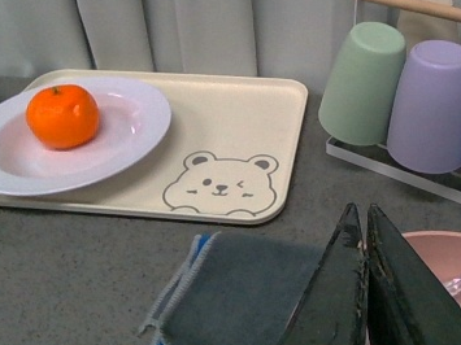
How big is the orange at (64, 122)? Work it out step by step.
Actual size ≈ 7.3 cm
Edges: (52, 86), (73, 147)
Size in pixels = √((73 - 52)² + (147 - 86)²) = 65 px
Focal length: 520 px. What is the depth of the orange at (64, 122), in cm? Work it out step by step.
Distance = focal length × actual size / size in pixels = 520 × 7.3 / 65 = 58.4 cm
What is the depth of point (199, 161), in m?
0.573
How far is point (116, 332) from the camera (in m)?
0.394
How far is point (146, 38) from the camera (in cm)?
70.8
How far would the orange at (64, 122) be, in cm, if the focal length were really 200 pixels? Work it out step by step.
Distance = focal length × actual size / size in pixels = 200 × 7.3 / 65 = 22.5 cm
